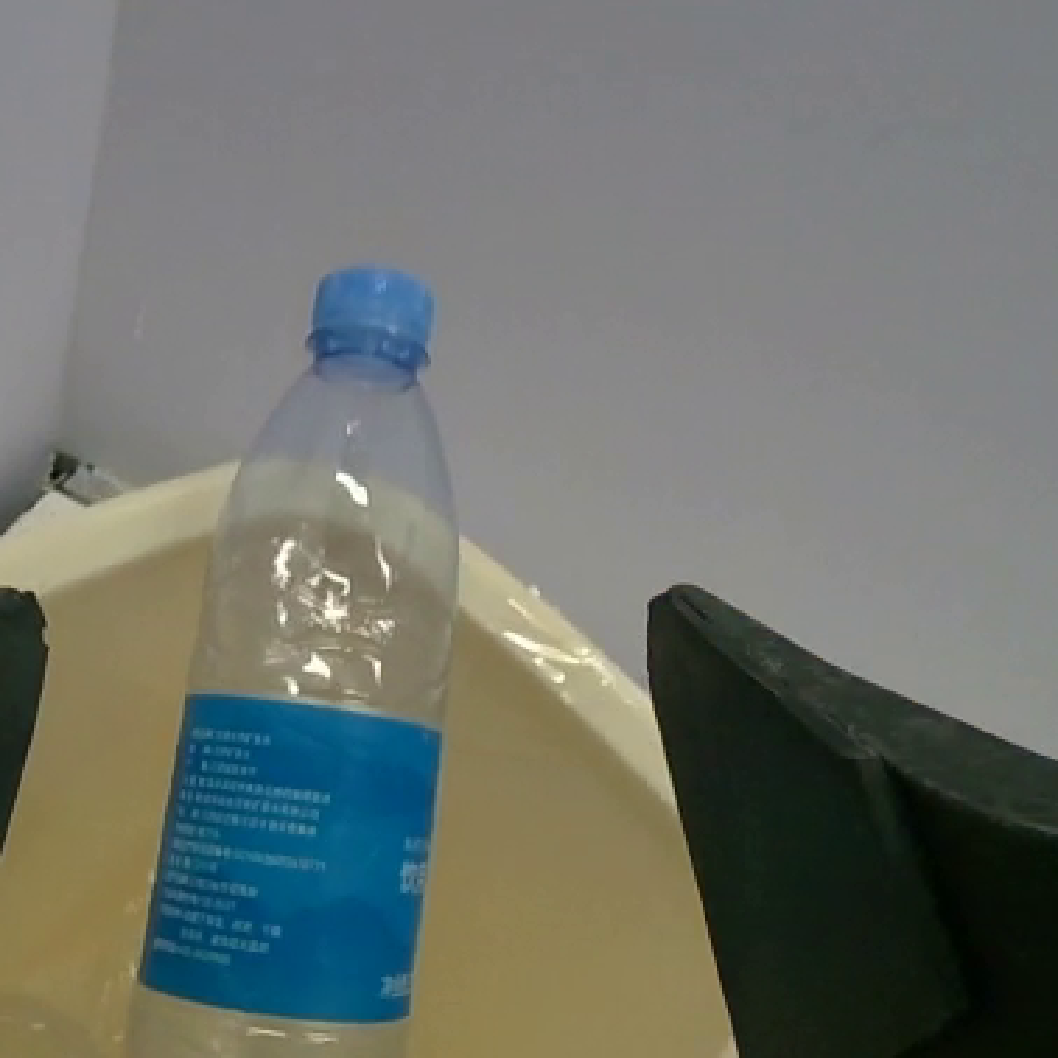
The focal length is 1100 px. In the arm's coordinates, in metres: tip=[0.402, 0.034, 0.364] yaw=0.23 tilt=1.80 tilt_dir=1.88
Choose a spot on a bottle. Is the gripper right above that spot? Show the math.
Bottle: pixel (264, 1037)
Going straight down, the gripper lands at: (158, 1056)
Error right in the image ≈ 0.019 m
Error up in the image ≈ 0.001 m
Image right, in the arm's axes = (cos(yaw), sin(yaw)) = (cos(0.23), sin(0.23)) = (0.974, 0.228)
Image up, in the arm's axes = (-sin(yaw), cos(yaw)) = (-0.228, 0.974)
Move = error right * image right + error up * image up = 0.019 * (0.974, 0.228) + 0.001 * (-0.228, 0.974) = (0.018, 0.005) m
Goal = tip + move = (0.402, 0.034) + (0.018, 0.005) = (0.420, 0.039) m
Length of the move = sqrt(0.018^2 + 0.005^2) = 0.019 m
Lined up (within 0.02 m)? 0.019 < 0.02, so yes
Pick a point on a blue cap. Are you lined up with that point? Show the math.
Blue cap: pixel (370, 309)
Going straight down, the gripper lands at: (158, 1056)
Error right in the image ≈ 0.010 m
Error up in the image ≈ 0.144 m
Image right, in the arm's axes = (cos(yaw), sin(yaw)) = (cos(0.23), sin(0.23)) = (0.974, 0.228)
Image up, in the arm's axes = (-sin(yaw), cos(yaw)) = (-0.228, 0.974)
Move = error right * image right + error up * image up = 0.010 * (0.974, 0.228) + 0.144 * (-0.228, 0.974) = (-0.023, 0.143) m
Goal = tip + move = (0.402, 0.034) + (-0.023, 0.143) = (0.379, 0.177) m
Length of the move = sqrt((-0.023)^2 + 0.143^2) = 0.145 m
Lined up (within 0.02 m)? 0.145 >= 0.02, so no
